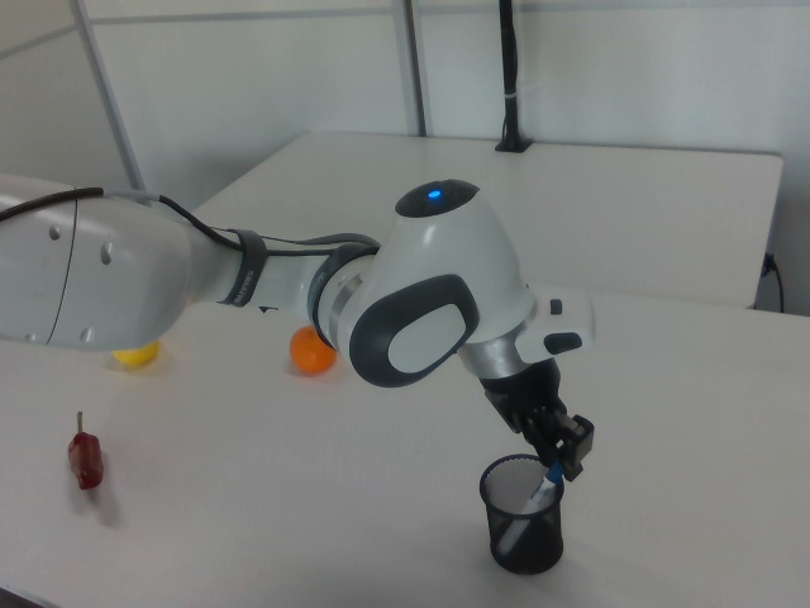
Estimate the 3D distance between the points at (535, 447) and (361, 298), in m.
0.312
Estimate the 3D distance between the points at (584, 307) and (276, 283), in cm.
27.2
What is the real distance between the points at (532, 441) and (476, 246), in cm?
29.0
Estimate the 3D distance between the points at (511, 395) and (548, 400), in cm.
3.8
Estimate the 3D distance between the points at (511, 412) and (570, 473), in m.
0.120
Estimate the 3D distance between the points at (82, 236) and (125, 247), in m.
0.026
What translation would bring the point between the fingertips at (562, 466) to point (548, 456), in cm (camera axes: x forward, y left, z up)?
1.0, 1.3, 0.9
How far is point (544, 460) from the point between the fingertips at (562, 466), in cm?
2.0
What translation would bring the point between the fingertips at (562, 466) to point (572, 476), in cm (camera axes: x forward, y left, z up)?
-2.4, -0.5, -0.5
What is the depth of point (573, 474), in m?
0.790
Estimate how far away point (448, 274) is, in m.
0.615
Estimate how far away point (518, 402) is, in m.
0.716
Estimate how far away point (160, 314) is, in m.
0.516
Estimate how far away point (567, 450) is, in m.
0.744
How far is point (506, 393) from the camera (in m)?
0.711
